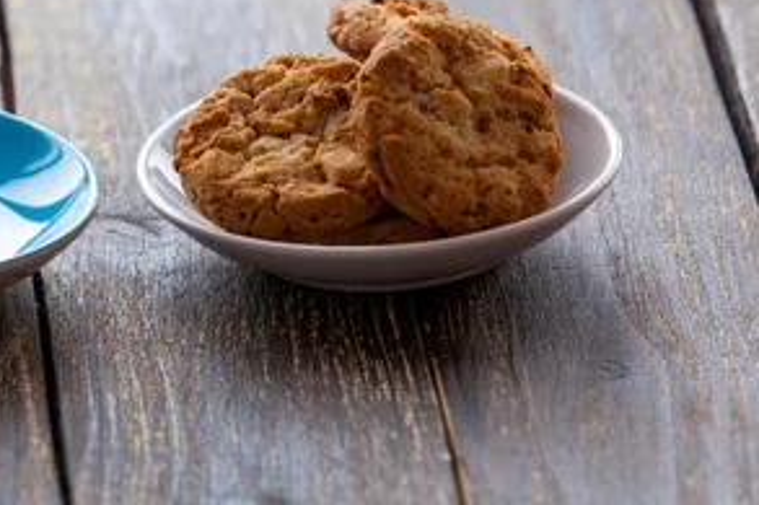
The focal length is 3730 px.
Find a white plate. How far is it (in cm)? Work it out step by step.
Pixel: (407, 257)
Edge pixels: (164, 216), (599, 195)
Span in the image = sqrt((599 - 164)**2 + (216 - 195)**2) = 436 px
Real span ~ 11.3 cm
Depth = focal length * real span / span in the image = 3730 * 11.3 / 436 = 96.7 cm
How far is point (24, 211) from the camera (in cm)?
100.4
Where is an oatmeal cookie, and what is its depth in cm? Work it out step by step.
Pixel: (457, 125)
Edge pixels: (389, 32), (527, 216)
Span in the image = sqrt((527 - 389)**2 + (216 - 32)**2) = 230 px
Real span ~ 5.9 cm
Depth = focal length * real span / span in the image = 3730 * 5.9 / 230 = 95.7 cm
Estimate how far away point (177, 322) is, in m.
0.984
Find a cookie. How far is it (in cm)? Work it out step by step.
Pixel: (278, 151)
Edge pixels: (177, 133), (374, 179)
Span in the image = sqrt((374 - 177)**2 + (179 - 133)**2) = 202 px
Real span ~ 5.3 cm
Depth = focal length * real span / span in the image = 3730 * 5.3 / 202 = 97.9 cm
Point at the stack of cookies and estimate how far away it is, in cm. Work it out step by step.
Pixel: (379, 130)
Edge pixels: (177, 161), (550, 104)
Span in the image = sqrt((550 - 177)**2 + (161 - 104)**2) = 377 px
Real span ~ 9.7 cm
Depth = focal length * real span / span in the image = 3730 * 9.7 / 377 = 96.0 cm
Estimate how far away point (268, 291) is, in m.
0.995
